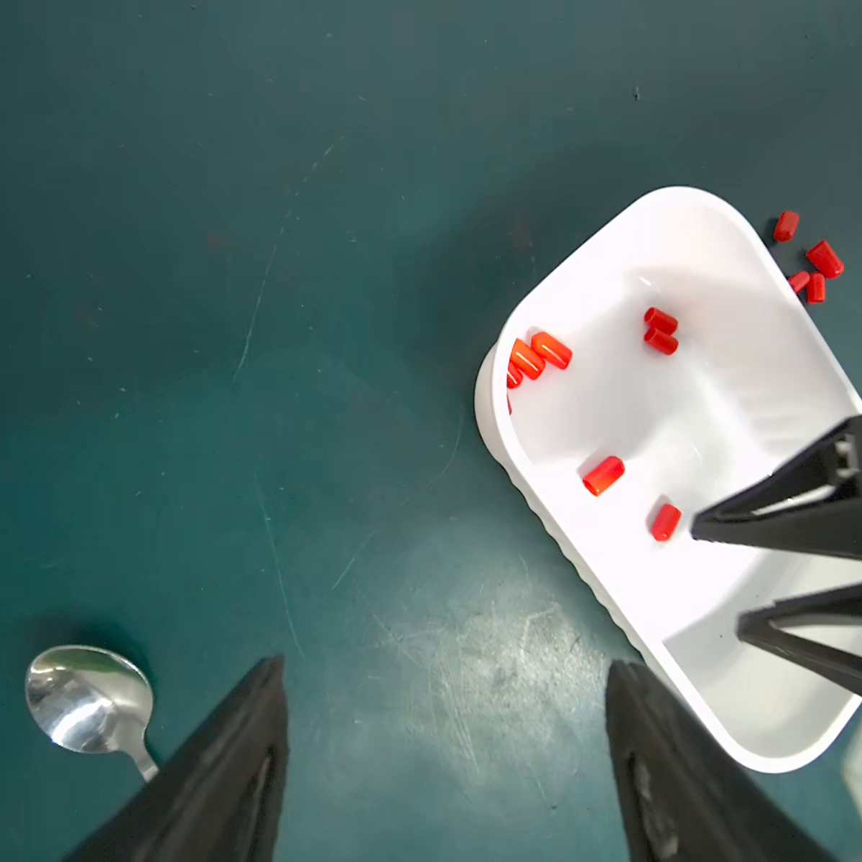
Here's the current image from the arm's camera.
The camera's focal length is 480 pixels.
- wrist cam up-down from the gripper's centerline to the metal spoon: down: 10 centimeters
- left or right from the fingertips to the metal spoon: left
- jaw tips to the metal spoon forward along the approach axis: 7 centimeters
